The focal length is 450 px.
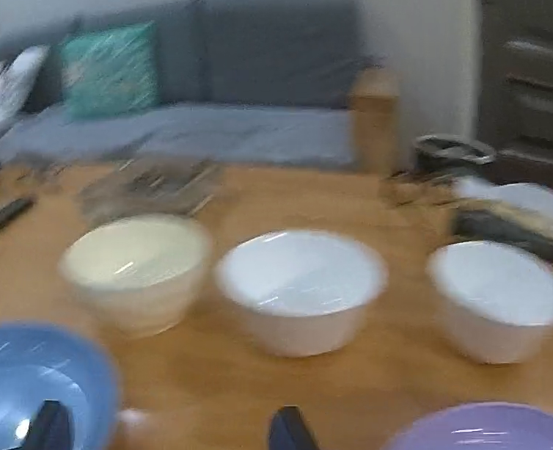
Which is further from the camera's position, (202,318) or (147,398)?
(202,318)

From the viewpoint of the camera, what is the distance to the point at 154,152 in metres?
1.249

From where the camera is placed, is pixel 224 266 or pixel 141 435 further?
pixel 224 266

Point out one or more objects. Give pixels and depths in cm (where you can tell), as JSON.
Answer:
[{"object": "cream bowl", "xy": [138, 270], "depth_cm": 40.6}, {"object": "dark door", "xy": [548, 6]}, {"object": "grey sofa", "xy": [204, 94], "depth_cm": 177.3}]

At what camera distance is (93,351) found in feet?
0.948

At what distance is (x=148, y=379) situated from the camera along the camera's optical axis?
0.310 meters

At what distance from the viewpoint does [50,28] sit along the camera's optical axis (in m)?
1.806

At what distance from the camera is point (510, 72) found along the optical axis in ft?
5.827

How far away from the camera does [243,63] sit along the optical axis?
1697 millimetres

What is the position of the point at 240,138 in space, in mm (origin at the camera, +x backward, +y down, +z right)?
(-1361, -264, -103)

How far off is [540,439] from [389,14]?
1717 millimetres

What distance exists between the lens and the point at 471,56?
1.614 m

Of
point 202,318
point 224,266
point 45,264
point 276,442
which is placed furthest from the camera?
point 45,264

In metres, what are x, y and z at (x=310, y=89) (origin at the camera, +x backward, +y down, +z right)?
(-1.680, -0.515, 0.147)

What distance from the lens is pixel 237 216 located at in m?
0.574

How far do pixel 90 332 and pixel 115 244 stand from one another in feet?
0.283

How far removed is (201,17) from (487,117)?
1302 mm

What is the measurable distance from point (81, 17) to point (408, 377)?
2079mm
